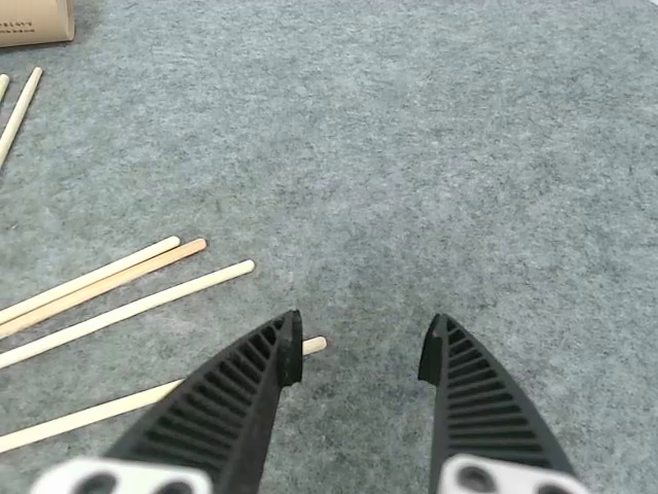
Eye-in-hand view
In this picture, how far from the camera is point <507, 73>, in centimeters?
28.0 cm
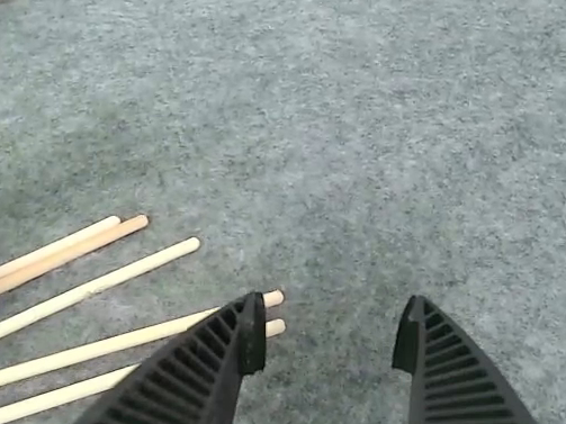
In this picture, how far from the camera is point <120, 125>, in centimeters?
24.5 cm
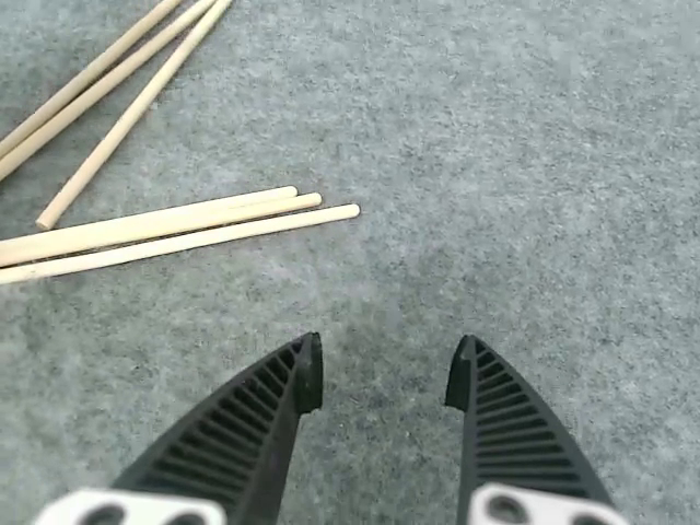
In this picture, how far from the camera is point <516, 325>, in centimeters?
18.6 cm
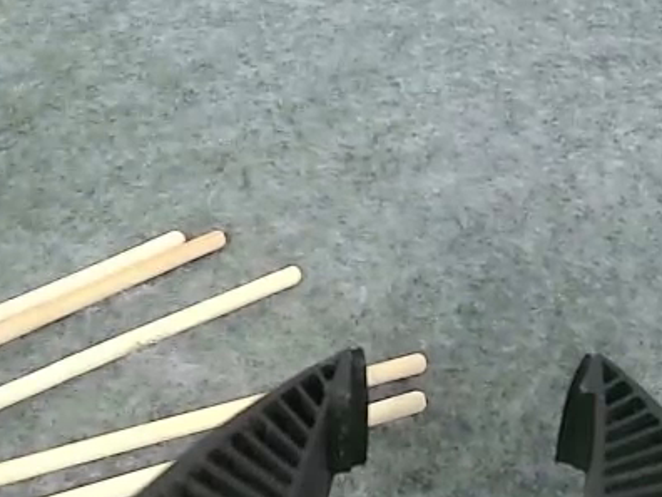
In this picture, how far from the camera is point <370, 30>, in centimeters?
26.1 cm
